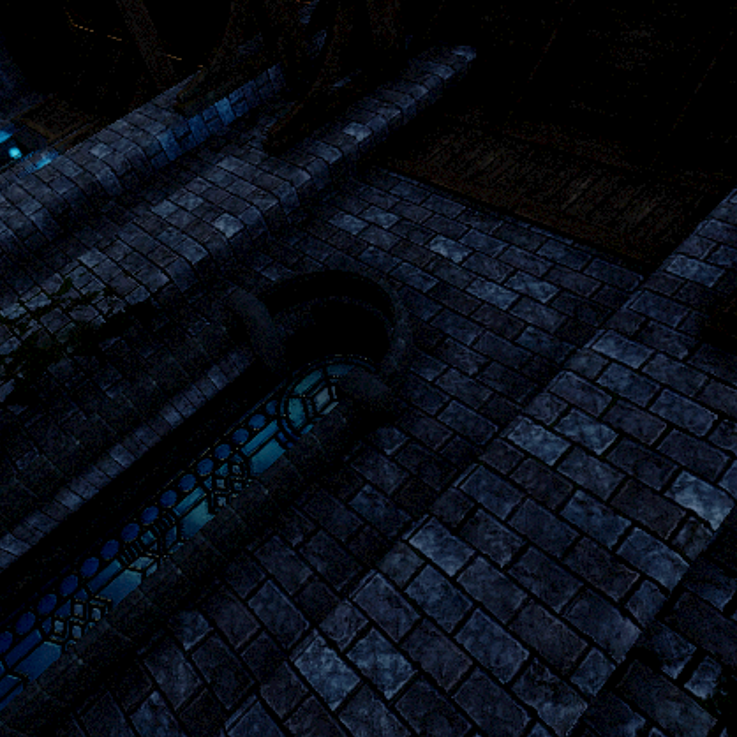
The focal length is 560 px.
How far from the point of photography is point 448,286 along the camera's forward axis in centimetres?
411

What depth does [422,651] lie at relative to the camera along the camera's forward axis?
7.59 ft

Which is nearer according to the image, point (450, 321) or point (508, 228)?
point (450, 321)

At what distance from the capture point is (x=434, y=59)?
5739 millimetres

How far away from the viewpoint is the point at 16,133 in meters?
15.7

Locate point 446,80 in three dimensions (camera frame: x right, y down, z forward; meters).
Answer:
(0.74, -2.70, 5.56)

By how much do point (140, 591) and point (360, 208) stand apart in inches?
136

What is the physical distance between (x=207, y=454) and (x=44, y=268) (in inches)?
107

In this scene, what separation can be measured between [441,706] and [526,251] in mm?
3092

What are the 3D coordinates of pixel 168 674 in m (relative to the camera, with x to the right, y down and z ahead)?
(-1.01, 1.55, 2.74)

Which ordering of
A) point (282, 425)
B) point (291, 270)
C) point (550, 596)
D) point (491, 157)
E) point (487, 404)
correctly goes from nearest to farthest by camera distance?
point (550, 596)
point (487, 404)
point (282, 425)
point (291, 270)
point (491, 157)

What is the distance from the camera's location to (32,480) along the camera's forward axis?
11.3 ft

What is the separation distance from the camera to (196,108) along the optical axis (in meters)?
6.14

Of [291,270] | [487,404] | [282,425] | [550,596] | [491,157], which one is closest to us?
[550,596]

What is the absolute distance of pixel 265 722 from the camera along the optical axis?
2.26 m

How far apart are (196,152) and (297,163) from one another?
1745 mm

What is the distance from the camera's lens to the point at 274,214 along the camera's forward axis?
4.85 m

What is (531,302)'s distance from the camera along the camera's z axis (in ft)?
12.6

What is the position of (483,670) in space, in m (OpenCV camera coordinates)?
(0.47, 1.24, 2.22)

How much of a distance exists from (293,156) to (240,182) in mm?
527

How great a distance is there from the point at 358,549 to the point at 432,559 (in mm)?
545

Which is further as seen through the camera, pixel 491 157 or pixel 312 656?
pixel 491 157

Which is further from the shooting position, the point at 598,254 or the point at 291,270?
the point at 291,270
